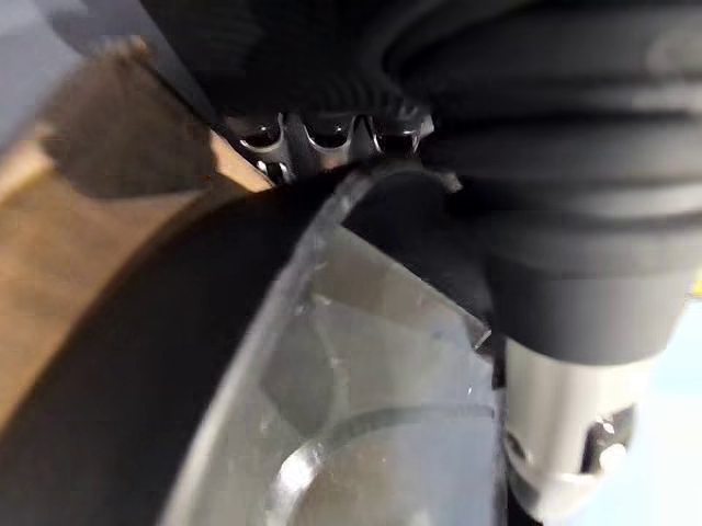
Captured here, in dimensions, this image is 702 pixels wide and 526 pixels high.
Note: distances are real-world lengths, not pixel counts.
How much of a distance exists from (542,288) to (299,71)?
0.062 m

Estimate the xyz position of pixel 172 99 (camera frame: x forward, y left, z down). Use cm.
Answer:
(7.6, 4.1, -4.1)

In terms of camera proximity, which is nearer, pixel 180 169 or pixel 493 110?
pixel 493 110

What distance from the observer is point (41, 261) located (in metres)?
0.061

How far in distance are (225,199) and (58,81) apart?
3.6 cm

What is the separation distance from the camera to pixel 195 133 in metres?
0.085

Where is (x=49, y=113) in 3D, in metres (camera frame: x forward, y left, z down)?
(0.067, 0.060, -0.033)

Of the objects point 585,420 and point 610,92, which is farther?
point 585,420

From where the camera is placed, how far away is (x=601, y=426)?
0.288 feet

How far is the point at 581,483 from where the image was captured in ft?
0.333

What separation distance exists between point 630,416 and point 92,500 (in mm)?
107

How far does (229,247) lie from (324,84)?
0.112 feet

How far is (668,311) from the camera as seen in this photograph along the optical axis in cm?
5.0

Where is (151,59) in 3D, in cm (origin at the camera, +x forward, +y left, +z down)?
(6.9, 4.1, -4.4)

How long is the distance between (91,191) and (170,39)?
35mm

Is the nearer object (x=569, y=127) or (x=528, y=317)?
(x=569, y=127)

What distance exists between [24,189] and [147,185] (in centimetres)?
2.1

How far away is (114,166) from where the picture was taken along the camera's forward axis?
7.3cm

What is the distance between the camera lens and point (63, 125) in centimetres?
6.8

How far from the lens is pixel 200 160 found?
8.5cm

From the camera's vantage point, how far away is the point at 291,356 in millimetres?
93
